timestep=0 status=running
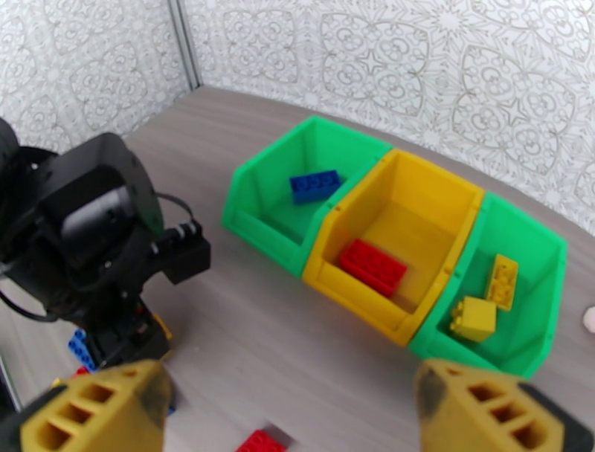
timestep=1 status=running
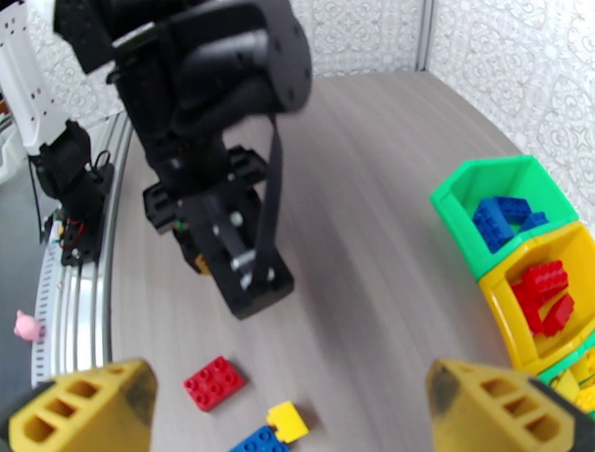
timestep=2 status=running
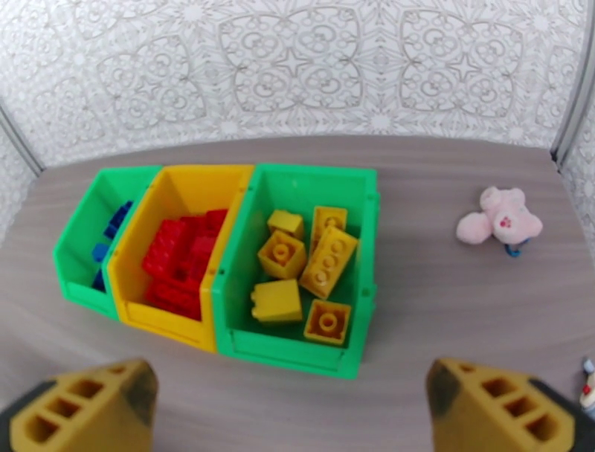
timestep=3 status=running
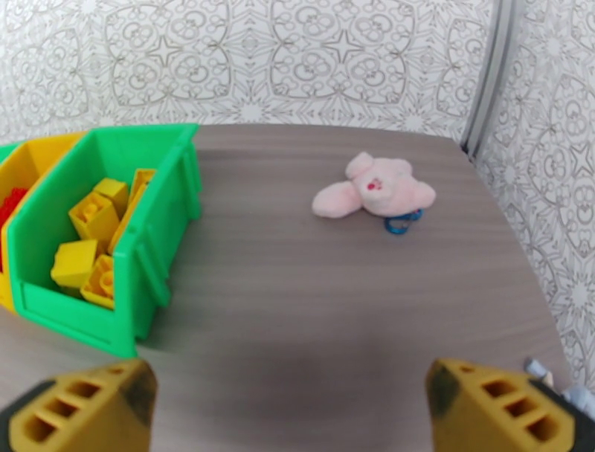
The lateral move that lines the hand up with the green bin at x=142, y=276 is 95 millimetres to the left.
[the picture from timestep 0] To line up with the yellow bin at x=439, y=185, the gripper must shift right.
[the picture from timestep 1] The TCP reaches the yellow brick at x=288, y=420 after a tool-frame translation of 6 millimetres to the left, 141 millimetres down and 58 millimetres forward.
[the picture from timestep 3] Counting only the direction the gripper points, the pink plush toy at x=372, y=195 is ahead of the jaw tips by 177 millimetres.
